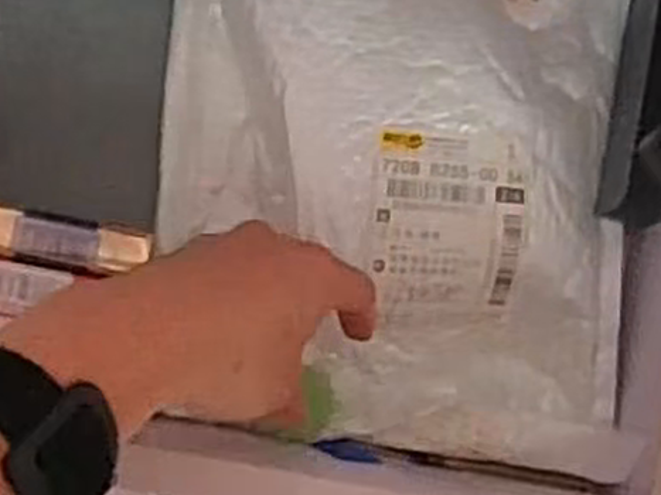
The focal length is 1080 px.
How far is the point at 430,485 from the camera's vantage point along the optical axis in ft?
1.55

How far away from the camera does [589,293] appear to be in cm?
51.4

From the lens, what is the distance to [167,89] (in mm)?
509

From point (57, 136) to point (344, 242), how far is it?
14.2 centimetres

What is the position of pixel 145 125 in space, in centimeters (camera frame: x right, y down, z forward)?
(-8.7, -5.7, 51.1)

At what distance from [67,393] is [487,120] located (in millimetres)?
279

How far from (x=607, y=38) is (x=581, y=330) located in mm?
144

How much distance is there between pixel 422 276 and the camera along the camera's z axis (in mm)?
489

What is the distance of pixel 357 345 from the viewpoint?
50.4 centimetres

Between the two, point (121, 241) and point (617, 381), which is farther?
point (617, 381)

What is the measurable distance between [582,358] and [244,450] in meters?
0.17

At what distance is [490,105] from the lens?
0.49 meters

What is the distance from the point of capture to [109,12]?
0.51m

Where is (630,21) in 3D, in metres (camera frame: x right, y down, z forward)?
(0.148, -0.111, 0.534)

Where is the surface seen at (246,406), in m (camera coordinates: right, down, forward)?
(-0.026, 0.051, 0.341)

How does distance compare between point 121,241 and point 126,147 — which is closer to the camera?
point 121,241

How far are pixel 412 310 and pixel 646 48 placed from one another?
0.17 metres

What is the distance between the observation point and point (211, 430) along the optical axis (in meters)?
0.46

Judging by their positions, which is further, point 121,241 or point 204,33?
point 204,33

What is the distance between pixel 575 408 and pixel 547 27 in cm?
18.3

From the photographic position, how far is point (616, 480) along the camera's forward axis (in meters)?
0.49
